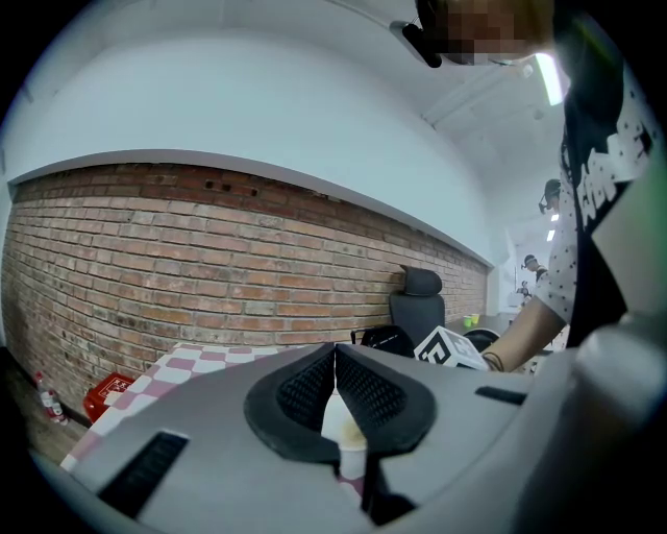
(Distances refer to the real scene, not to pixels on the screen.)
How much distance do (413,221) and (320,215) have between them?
575 mm

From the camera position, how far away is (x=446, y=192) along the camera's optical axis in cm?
111.8

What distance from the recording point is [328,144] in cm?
61.8

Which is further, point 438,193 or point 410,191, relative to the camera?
point 438,193

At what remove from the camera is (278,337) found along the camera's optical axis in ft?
1.954

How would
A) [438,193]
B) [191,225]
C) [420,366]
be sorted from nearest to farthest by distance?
[420,366] → [191,225] → [438,193]

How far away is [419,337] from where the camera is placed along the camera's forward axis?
731 mm

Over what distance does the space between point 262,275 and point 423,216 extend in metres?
0.969

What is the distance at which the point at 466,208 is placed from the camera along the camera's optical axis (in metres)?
1.324

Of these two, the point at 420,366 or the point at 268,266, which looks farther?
the point at 268,266

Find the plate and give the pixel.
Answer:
[342, 426]

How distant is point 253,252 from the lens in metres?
0.586

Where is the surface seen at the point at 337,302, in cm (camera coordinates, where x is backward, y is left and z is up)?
(-72.3, -2.1, -17.2)

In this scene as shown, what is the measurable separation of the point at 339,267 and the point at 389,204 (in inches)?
16.14

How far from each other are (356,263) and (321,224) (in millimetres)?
262

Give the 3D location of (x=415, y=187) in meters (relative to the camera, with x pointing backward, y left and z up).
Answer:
(-0.883, -0.533, 0.512)

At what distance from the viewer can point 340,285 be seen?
739mm

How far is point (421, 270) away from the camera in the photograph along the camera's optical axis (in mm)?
835
